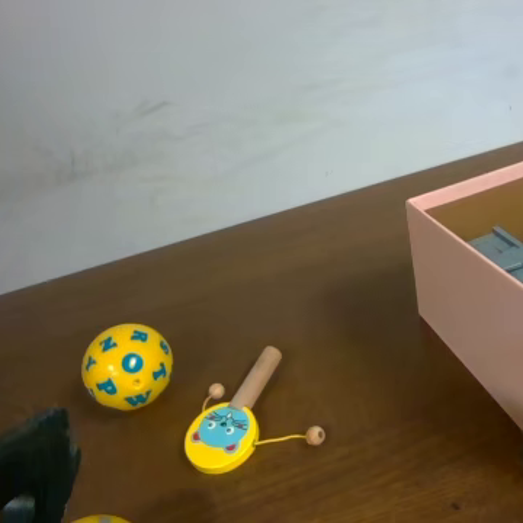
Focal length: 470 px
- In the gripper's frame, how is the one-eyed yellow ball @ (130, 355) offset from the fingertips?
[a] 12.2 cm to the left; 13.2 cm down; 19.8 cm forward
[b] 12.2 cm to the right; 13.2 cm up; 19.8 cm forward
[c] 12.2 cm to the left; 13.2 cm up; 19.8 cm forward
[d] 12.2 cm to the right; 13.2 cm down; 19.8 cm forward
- a
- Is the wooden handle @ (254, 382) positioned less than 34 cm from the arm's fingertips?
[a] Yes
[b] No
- a
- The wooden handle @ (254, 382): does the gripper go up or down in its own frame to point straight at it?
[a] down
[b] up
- a
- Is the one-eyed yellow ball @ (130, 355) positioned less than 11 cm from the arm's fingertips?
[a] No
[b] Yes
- a
